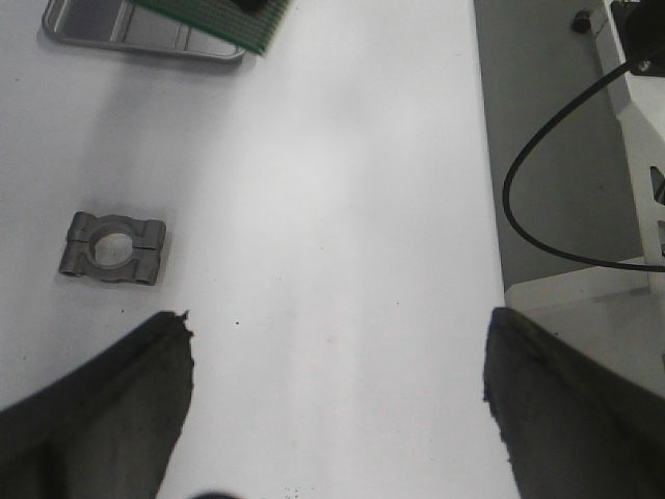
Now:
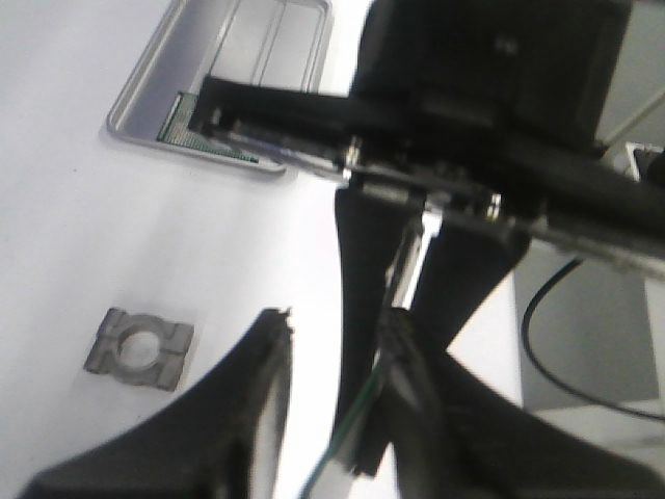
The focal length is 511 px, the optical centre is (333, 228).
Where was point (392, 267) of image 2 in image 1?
moved
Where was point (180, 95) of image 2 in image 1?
out of view
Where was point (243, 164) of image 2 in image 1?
[197, 56]
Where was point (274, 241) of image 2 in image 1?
[238, 133]
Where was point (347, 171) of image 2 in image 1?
moved
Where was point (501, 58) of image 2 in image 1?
moved
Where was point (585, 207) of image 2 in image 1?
moved
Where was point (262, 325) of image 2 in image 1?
on the gripper
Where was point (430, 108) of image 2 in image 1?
moved
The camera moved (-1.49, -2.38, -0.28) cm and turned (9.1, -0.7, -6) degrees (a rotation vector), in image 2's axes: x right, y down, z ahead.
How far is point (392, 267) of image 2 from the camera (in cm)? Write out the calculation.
Match in image 1: it moved, so can't triangulate
Depth ~ 15.0 cm
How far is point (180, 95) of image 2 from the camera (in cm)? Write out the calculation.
Match in image 1: out of view, so can't triangulate
Depth ~ 41.3 cm
